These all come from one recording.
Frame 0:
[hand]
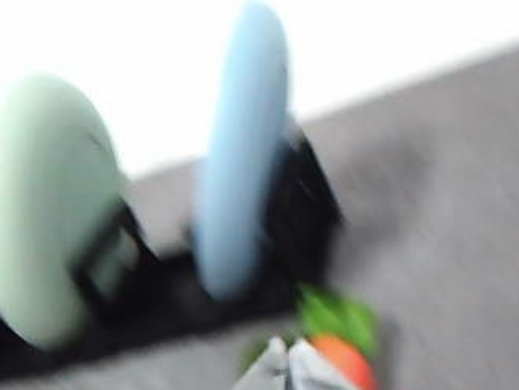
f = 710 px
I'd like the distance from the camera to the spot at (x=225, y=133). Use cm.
39.2
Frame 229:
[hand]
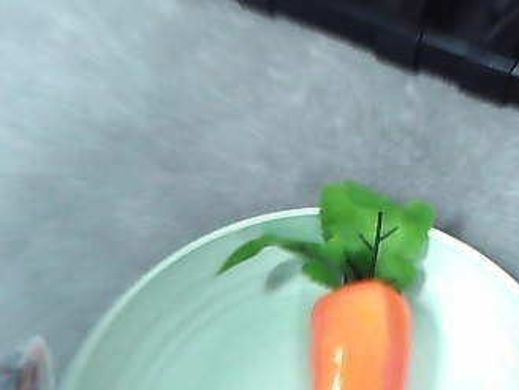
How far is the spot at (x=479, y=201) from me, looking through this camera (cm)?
30.5
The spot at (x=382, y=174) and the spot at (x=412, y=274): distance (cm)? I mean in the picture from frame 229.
7.0
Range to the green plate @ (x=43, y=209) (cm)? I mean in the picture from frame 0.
45.3
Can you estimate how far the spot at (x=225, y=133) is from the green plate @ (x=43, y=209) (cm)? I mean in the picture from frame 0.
13.8
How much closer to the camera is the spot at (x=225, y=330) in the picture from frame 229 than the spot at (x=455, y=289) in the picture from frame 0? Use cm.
12.5
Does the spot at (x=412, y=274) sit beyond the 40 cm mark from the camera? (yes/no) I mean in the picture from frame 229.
no
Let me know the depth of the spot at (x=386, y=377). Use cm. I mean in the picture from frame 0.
38.1
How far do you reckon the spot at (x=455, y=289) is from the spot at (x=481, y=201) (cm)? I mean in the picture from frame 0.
9.9
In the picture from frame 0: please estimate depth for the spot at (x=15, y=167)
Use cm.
42.6
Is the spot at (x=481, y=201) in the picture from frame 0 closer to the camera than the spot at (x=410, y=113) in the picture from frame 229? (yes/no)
no
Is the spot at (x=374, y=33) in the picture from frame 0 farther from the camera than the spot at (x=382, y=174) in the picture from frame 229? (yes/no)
yes
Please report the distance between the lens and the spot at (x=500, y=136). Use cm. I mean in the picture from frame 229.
32.0
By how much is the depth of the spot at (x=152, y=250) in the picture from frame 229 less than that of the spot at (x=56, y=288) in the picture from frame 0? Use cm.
15.1
